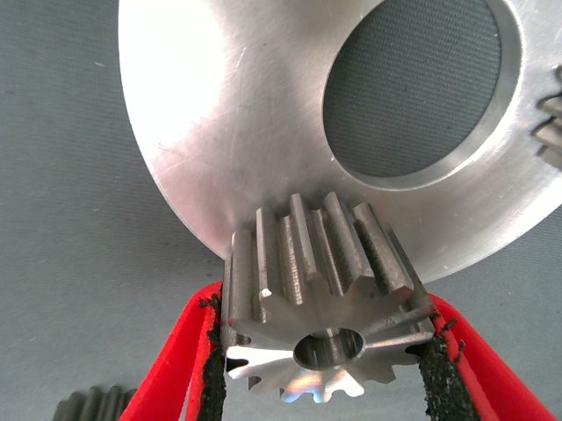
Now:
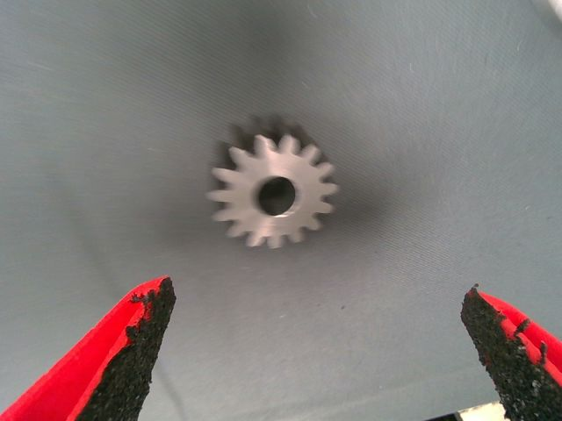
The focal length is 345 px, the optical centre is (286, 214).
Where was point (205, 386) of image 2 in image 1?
out of view
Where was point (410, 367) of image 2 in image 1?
out of view
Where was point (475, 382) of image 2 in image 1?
out of view
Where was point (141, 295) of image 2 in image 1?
on the gripper
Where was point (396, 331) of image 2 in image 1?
out of view
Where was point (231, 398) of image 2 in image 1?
out of view
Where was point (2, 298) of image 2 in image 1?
out of view
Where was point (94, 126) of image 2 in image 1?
out of view
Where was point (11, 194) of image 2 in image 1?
out of view
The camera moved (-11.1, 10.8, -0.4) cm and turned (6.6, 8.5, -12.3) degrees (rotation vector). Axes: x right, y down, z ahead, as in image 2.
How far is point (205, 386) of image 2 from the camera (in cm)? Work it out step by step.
Match in image 1: out of view, so can't triangulate
Depth: about 19.4 cm
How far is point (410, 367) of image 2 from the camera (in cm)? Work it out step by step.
Match in image 1: out of view, so can't triangulate
Depth: about 22.2 cm
